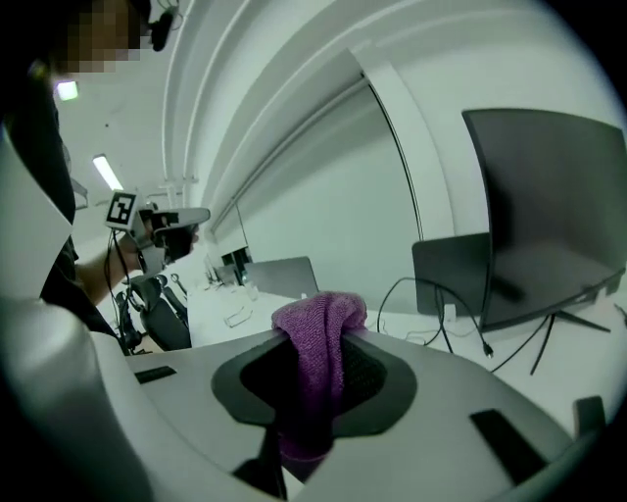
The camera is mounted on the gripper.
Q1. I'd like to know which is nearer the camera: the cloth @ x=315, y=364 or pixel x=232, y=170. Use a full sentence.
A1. Between the cloth @ x=315, y=364 and pixel x=232, y=170, the one closer to the camera is the cloth @ x=315, y=364.

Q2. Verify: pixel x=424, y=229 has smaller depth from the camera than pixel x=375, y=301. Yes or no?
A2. yes

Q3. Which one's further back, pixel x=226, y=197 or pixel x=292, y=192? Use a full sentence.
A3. Of pixel x=226, y=197 and pixel x=292, y=192, the one sitting further away is pixel x=226, y=197.

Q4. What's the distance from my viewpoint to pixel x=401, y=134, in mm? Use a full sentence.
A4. The estimated depth of pixel x=401, y=134 from the camera is 342 millimeters.

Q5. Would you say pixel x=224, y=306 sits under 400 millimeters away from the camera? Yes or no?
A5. no

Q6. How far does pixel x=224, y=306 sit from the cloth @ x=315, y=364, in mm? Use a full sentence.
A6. The real-world distance between the cloth @ x=315, y=364 and pixel x=224, y=306 is approximately 1216 millimeters.

